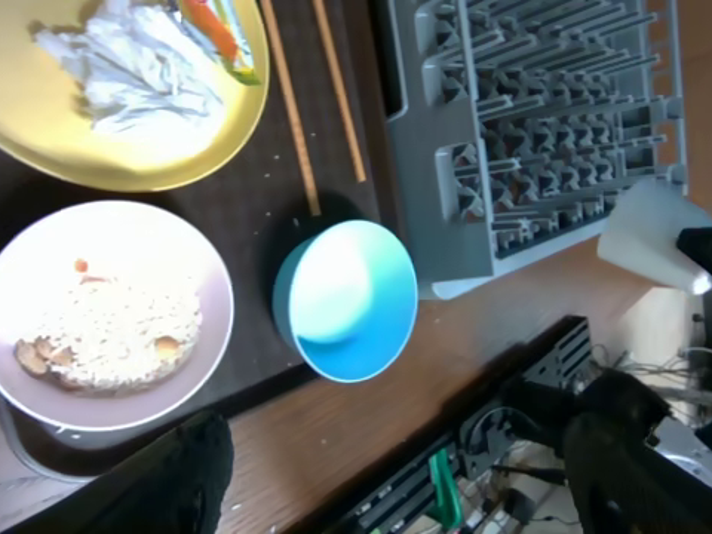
Need depth of the spot at (613,513) from the camera. Report lengths in cm.

about 7.7 centimetres

Quick one: depth of the spot at (12,479)? Report lengths in cm.

about 27.4 centimetres

what is distance of the spot at (34,430) to the camera
Report lengths in cm.

about 27.9 centimetres

